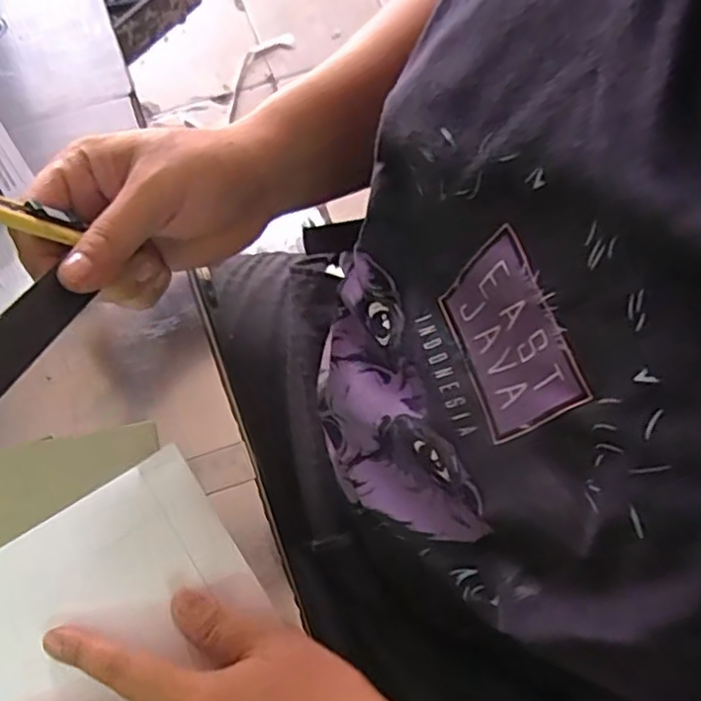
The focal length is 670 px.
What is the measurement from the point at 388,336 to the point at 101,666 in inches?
8.33

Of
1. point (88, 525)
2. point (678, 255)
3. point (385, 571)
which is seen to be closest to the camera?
point (678, 255)

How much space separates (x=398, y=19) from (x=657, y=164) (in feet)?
0.822

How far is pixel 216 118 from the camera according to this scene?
1395mm

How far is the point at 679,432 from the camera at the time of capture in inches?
7.87

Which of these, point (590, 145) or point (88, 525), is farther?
point (88, 525)

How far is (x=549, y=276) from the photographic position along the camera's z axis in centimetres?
23.2

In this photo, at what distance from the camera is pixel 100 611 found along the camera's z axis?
33.1 centimetres

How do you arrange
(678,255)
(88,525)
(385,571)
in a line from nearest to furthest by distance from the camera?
(678,255) → (88,525) → (385,571)

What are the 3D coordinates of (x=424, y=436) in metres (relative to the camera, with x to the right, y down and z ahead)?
(0.030, 0.039, 0.303)

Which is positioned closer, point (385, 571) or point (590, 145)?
point (590, 145)

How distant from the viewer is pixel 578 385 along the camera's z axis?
23.0cm

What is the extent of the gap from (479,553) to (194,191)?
208mm

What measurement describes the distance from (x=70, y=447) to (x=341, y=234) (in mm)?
278

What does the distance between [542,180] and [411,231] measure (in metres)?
0.085

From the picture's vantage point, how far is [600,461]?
22.7cm

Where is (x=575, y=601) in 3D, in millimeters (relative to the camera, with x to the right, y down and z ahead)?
(76, 88, 244)

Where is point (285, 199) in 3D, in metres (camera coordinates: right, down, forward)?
(-0.038, -0.080, 0.362)

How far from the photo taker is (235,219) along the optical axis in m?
0.342

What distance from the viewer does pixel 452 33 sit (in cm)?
25.7

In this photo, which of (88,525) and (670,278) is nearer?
(670,278)

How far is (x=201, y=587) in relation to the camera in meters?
0.341

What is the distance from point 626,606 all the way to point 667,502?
0.134ft
